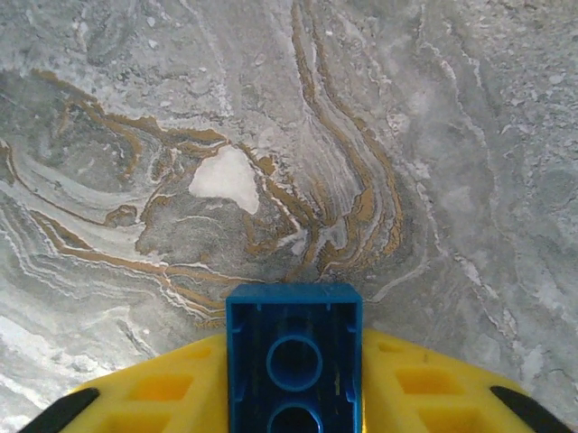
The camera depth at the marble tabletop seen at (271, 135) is 10.6 cm.
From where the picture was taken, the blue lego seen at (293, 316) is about 8.9 cm away.
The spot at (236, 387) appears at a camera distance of 8.2 cm.
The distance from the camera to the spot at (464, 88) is 10.5 cm.
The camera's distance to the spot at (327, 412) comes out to 8.5 cm.
